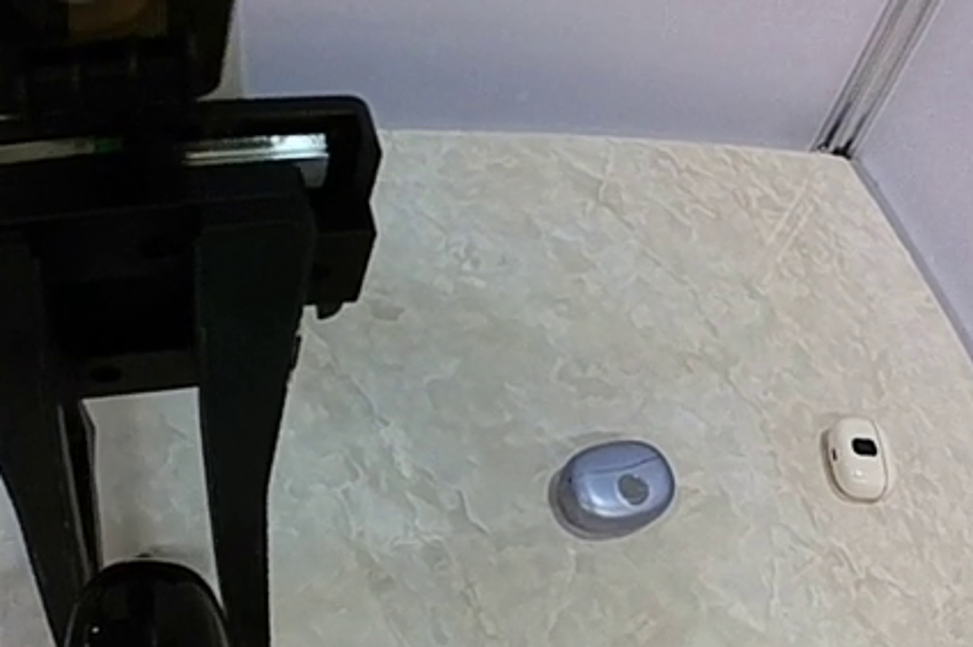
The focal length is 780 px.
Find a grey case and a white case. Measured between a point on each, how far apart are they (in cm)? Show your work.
Grey case: pixel (613, 487), depth ≈ 38.1 cm
White case: pixel (854, 462), depth ≈ 41.2 cm
Gap in the image plane ≈ 16.7 cm
Depth gap = 41.2 - 38.1 = 3.1 cm
Straight-line distance = √(gap in the image plane² + depth gap²) = √(16.7² + 3.1²) = 17.0 cm
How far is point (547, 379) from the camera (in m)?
0.450
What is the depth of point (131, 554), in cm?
35.9
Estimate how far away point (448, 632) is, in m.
0.355
